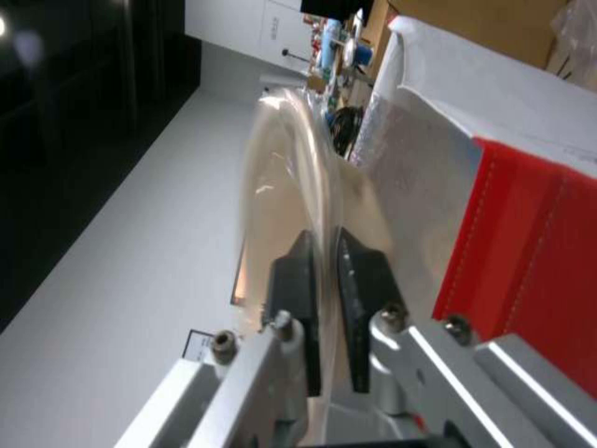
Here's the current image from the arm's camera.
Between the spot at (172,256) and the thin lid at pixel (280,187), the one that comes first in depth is the thin lid at pixel (280,187).
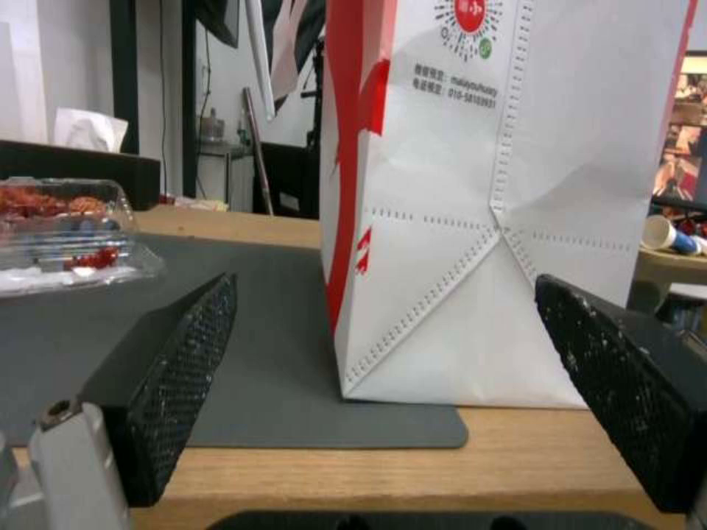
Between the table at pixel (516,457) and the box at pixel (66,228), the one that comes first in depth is the table.
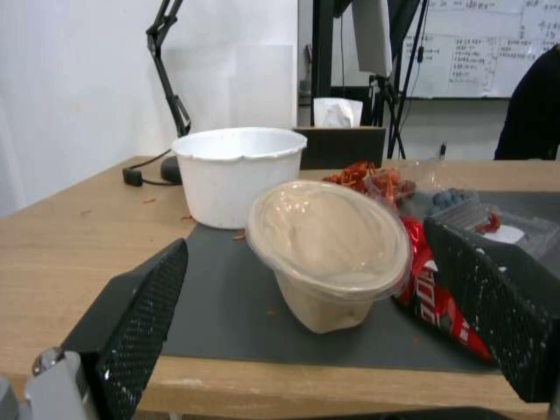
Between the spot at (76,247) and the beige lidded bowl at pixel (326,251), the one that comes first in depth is the beige lidded bowl at pixel (326,251).
